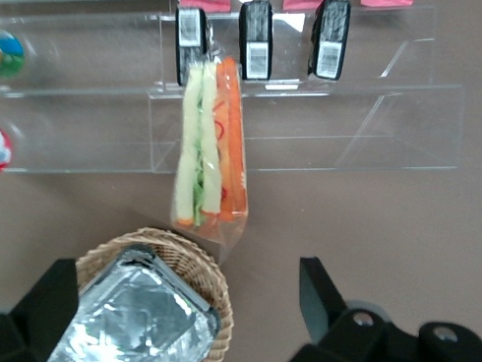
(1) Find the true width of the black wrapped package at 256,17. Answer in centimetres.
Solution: 2.9 cm
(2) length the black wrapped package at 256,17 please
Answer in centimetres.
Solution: 7.0 cm
